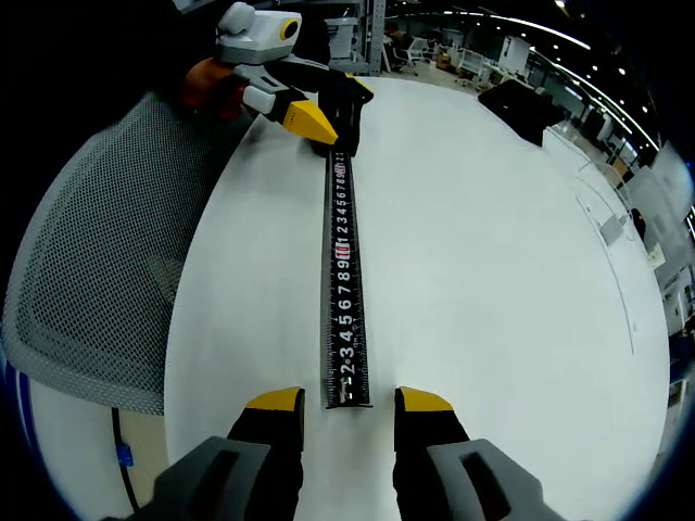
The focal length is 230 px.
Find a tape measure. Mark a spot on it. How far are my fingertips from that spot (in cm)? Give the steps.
Where the fingertips would meet: at (356, 381), depth ~ 12.5 cm
Tape measure: at (343, 339), depth ~ 12.6 cm
Forward = object depth - fingertip depth = 12.6 - 12.5 = 0.1 cm
Right of the fingertips ~ -0.7 cm
Down from the fingertips ~ -2.6 cm
Straight-line distance = sqrt(forward**2 + right**2 + down**2) = sqrt(0.1**2 + (-0.7)**2 + (-2.6)**2) = 2.7 cm
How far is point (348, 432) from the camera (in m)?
0.119
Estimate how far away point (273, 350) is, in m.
0.142
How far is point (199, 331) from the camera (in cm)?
14.3
